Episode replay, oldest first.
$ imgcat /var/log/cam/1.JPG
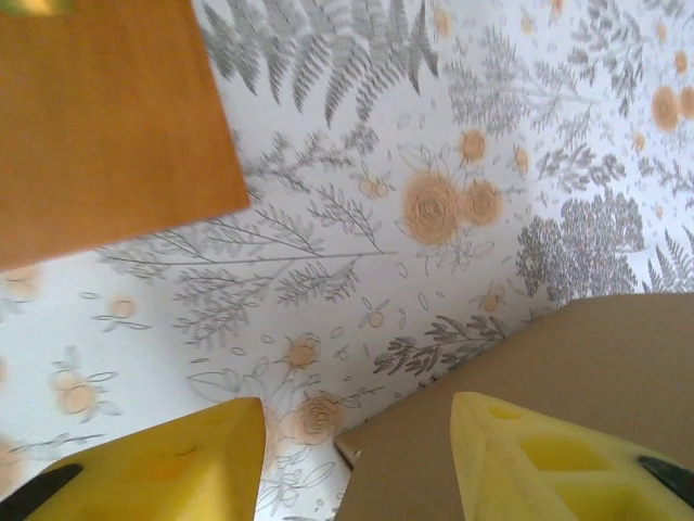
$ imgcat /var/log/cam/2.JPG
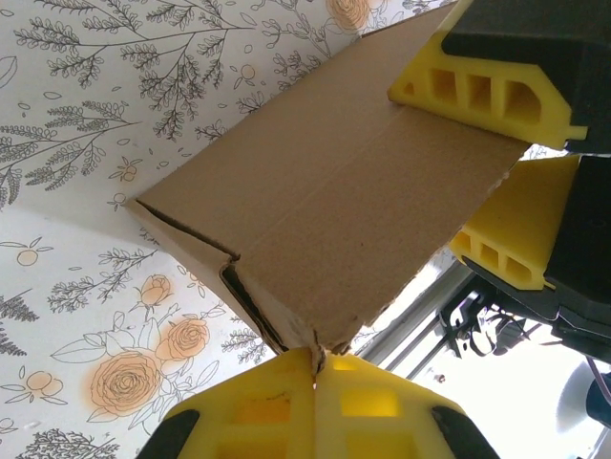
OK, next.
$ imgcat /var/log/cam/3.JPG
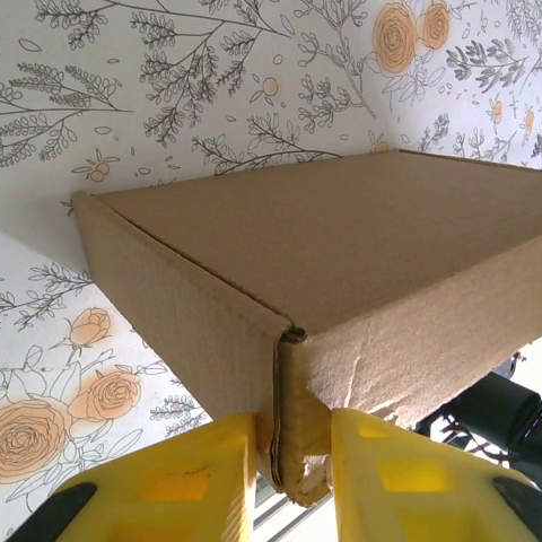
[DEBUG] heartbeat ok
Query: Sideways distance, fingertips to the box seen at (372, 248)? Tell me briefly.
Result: 2.2 centimetres right, more or less.
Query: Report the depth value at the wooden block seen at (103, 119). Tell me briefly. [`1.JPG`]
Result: The depth is 17.3 centimetres.
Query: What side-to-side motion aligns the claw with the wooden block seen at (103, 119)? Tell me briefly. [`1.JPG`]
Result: Looks like 10.5 centimetres left.
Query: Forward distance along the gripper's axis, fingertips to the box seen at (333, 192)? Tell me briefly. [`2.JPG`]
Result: Something like 2.8 centimetres.
